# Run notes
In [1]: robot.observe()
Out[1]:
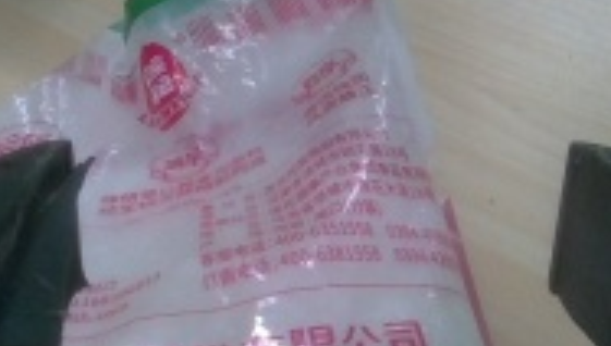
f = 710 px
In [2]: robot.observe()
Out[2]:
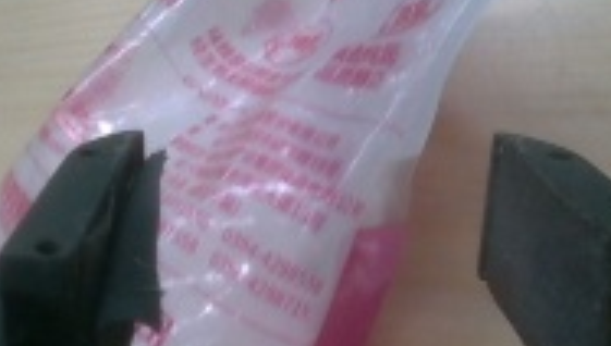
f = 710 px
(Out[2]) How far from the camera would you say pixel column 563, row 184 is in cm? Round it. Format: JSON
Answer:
{"estimate_cm": 9}
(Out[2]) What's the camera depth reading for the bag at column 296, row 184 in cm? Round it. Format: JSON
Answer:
{"estimate_cm": 14}
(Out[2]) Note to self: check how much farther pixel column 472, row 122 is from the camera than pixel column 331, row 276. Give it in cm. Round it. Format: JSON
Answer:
{"estimate_cm": 8}
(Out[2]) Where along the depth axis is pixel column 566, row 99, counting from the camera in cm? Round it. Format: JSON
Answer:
{"estimate_cm": 21}
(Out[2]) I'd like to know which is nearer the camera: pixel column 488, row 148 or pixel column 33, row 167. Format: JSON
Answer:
{"estimate": "pixel column 33, row 167"}
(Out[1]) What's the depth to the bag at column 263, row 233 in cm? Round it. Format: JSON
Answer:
{"estimate_cm": 15}
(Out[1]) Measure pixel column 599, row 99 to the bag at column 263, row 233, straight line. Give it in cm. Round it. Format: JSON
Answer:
{"estimate_cm": 15}
